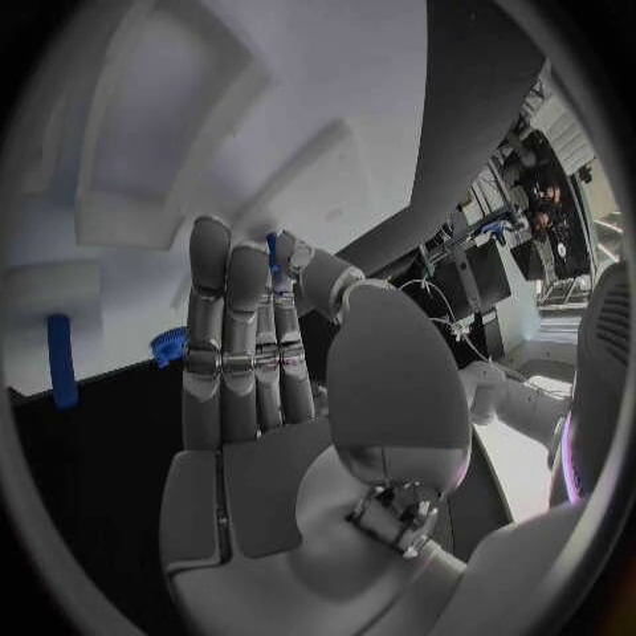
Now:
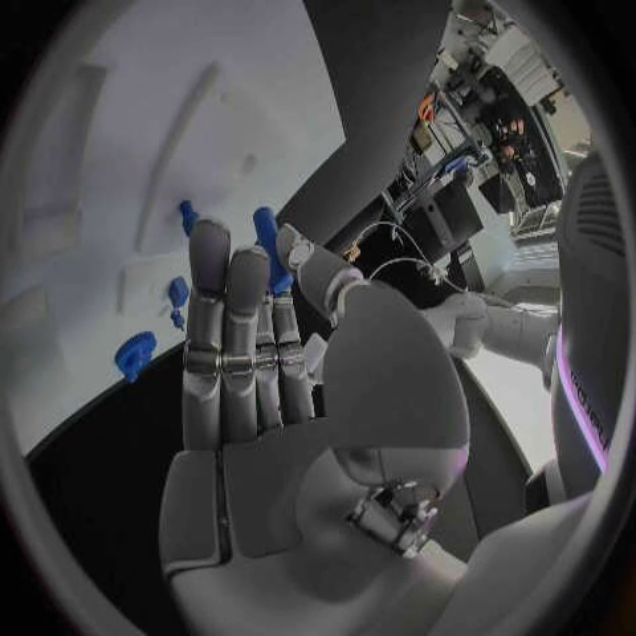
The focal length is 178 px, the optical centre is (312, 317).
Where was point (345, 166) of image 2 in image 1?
[400, 223]
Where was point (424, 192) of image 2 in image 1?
[459, 248]
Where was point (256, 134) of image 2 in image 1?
[348, 192]
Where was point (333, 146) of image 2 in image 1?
[398, 207]
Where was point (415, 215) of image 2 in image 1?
[447, 269]
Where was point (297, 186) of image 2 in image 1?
[359, 236]
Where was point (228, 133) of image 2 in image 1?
[329, 186]
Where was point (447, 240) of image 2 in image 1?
[474, 300]
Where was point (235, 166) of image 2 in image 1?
[322, 214]
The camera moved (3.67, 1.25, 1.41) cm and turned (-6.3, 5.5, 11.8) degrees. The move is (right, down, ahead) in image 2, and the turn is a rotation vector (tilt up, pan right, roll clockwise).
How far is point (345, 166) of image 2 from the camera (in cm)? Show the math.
In image 1: (400, 223)
Lens distortion: too large to triangulate
Estimated depth ≈ 22.7 cm
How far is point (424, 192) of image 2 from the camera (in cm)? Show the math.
In image 1: (459, 248)
Lens distortion: too large to triangulate
Estimated depth ≈ 81.7 cm
